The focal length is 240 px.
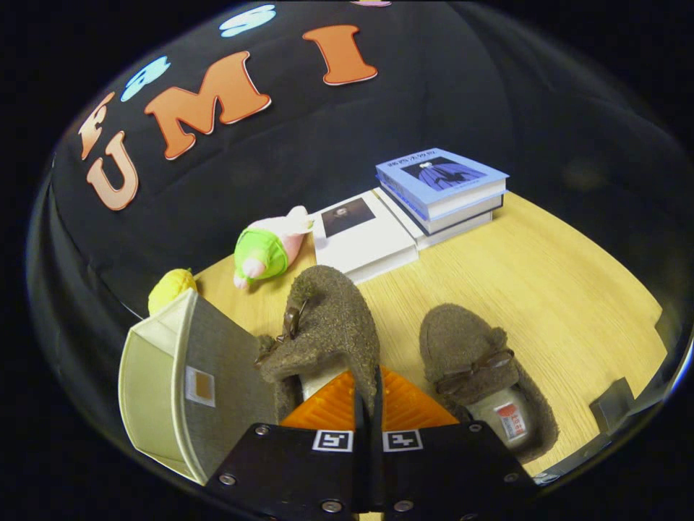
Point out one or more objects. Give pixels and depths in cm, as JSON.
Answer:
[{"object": "storage box", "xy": [189, 391], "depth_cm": 13.7}, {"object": "wooden table", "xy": [565, 289], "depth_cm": 21.0}, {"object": "yellow toy", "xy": [171, 288], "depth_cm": 47.4}]

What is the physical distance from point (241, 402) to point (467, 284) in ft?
1.062

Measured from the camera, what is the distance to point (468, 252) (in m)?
0.332

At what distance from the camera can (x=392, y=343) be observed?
0.268m

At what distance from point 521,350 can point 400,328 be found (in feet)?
0.502

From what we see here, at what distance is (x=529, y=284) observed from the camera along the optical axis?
244 millimetres

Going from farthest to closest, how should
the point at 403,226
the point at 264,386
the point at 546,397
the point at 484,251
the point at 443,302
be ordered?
the point at 403,226 → the point at 484,251 → the point at 443,302 → the point at 264,386 → the point at 546,397

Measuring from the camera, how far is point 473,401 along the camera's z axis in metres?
0.127

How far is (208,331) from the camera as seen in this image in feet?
0.687

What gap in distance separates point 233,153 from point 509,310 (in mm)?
758

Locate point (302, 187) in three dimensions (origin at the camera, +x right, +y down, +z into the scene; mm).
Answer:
(-138, -255, 680)

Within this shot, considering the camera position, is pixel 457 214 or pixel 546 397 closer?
pixel 546 397

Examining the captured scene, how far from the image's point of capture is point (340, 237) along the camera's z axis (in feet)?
1.422

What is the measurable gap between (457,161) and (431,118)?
361 mm

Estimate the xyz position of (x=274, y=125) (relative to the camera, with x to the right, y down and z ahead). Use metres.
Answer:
(-0.214, -0.435, 0.543)

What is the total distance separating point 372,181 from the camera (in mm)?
708

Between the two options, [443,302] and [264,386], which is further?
[443,302]

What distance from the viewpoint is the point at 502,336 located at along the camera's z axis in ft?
0.511
